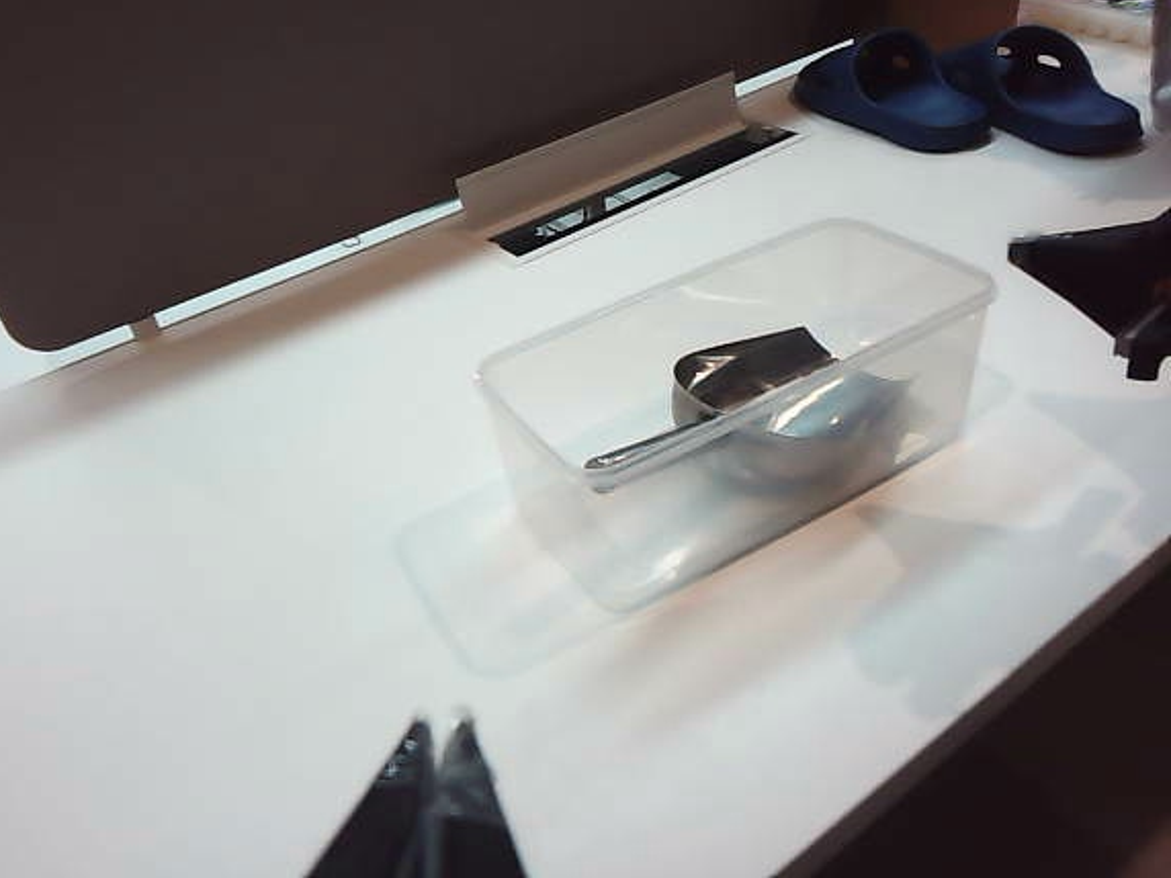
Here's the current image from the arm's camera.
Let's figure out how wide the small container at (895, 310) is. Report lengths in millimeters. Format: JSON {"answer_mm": 173}
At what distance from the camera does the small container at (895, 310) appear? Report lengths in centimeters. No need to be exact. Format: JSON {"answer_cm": 60}
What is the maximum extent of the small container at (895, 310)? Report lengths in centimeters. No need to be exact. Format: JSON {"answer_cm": 29}
